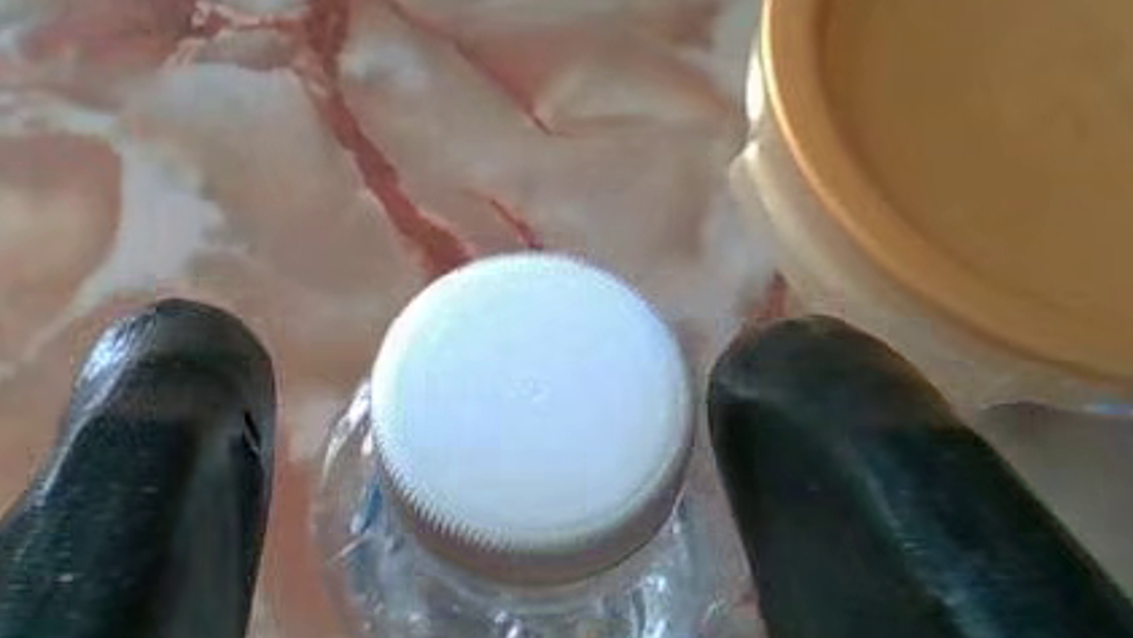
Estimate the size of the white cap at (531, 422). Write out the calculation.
Real span: about 3.0 cm
Endpoints: (531, 254), (531, 580)
Span in pixels = 580 - 254 = 326 px
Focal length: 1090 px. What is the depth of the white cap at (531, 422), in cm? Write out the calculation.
Depth = focal length * real span / span in pixels = 1090 * 3.0 / 326 = 10.0 cm
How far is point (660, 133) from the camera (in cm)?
26.3
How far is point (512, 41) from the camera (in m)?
0.28
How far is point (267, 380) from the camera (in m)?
0.11
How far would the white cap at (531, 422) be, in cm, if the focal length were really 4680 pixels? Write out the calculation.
Depth = focal length * real span / span in pixels = 4680 * 3.0 / 326 = 43.1 cm
